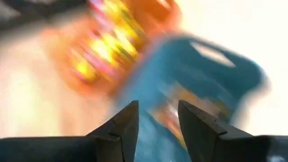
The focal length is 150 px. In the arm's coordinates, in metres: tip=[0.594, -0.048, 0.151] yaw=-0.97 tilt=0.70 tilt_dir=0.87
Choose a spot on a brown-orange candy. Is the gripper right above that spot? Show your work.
Brown-orange candy: pixel (169, 114)
Going straight down, the gripper lands at: (170, 118)
Gap right in the picture ~ -0.001 m
Gap up in the picture ~ 0.007 m
Picture right, in the arm's axes = (cos(yaw), sin(yaw)) = (cos(-0.97), sin(-0.97)) = (0.565, -0.825)
Picture up, in the arm's axes = (-sin(yaw), cos(yaw)) = (0.825, 0.565)
Move = gap right * picture right + gap up * picture up = -0.001 * (0.565, -0.825) + 0.007 * (0.825, 0.565) = (0.005, 0.005) m
Target = tip + move = (0.594, -0.048) + (0.005, 0.005) = (0.599, -0.043) m
Distance to move = sqrt(0.005**2 + 0.005**2) = 0.007 m
Lined up (within 0.02 m)? 0.007 < 0.02, so yes
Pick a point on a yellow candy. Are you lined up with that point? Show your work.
Yellow candy: pixel (105, 49)
Going straight down, the gripper lands at: (170, 118)
Gap right in the picture ~ -0.124 m
Gap up in the picture ~ 0.139 m
Picture right, in the arm's axes = (cos(yaw), sin(yaw)) = (cos(-0.97), sin(-0.97)) = (0.565, -0.825)
Picture up, in the arm's axes = (-sin(yaw), cos(yaw)) = (0.825, 0.565)
Move = gap right * picture right + gap up * picture up = -0.124 * (0.565, -0.825) + 0.139 * (0.825, 0.565) = (0.045, 0.181) m
Target = tip + move = (0.594, -0.048) + (0.045, 0.181) = (0.639, 0.133) m
Distance to move = sqrt(0.045**2 + 0.181**2) = 0.187 m
Lined up (within 0.02 m)? 0.187 >= 0.02, so no
